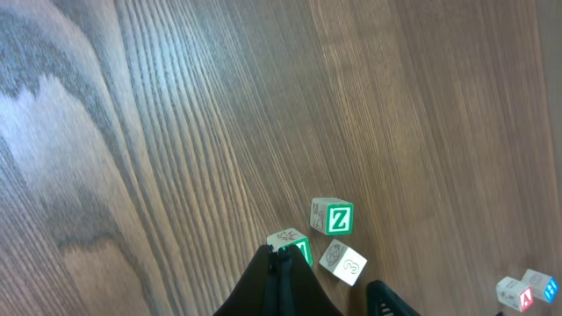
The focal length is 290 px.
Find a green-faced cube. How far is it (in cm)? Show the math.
Location: (332, 210)
Edge pixels: (311, 216), (353, 216)
Span in the image = 353 - 311 = 42 px
Actual span ~ 4.1 cm
Depth = focal length * actual span / span in the image = 290 * 4.1 / 42 = 28.3 cm
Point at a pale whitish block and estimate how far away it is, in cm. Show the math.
Location: (344, 262)
Edge pixels: (326, 251), (359, 272)
Span in the image = sqrt((359 - 326)**2 + (272 - 251)**2) = 39 px
Actual span ~ 3.8 cm
Depth = focal length * actual span / span in the image = 290 * 3.8 / 39 = 28.3 cm
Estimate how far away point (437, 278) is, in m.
0.373
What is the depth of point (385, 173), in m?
0.329
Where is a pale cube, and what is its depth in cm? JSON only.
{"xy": [543, 283], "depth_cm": 42.2}
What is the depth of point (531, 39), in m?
0.420
